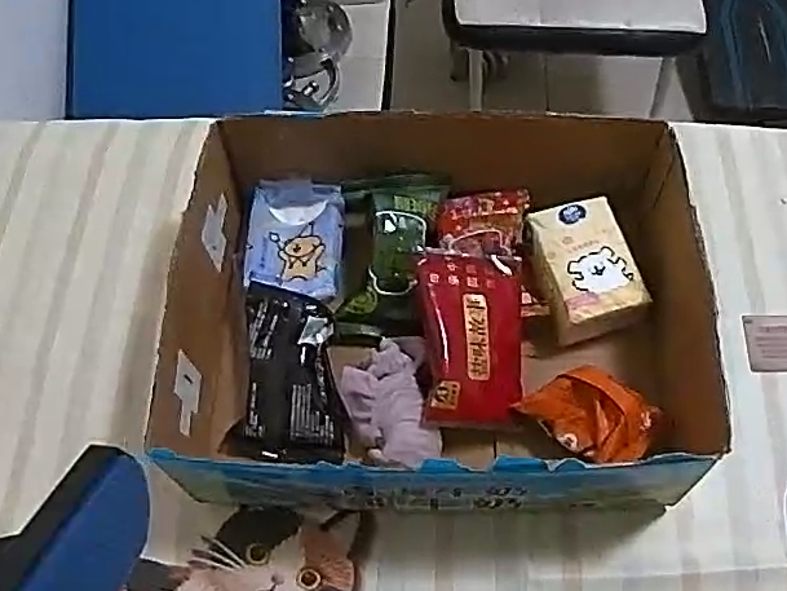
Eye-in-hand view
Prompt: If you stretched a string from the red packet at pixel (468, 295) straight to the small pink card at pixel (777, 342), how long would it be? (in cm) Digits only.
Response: 24.3

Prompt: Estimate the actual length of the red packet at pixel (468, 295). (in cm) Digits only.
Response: 10.8

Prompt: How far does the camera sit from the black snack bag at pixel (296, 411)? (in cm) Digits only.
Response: 47.9

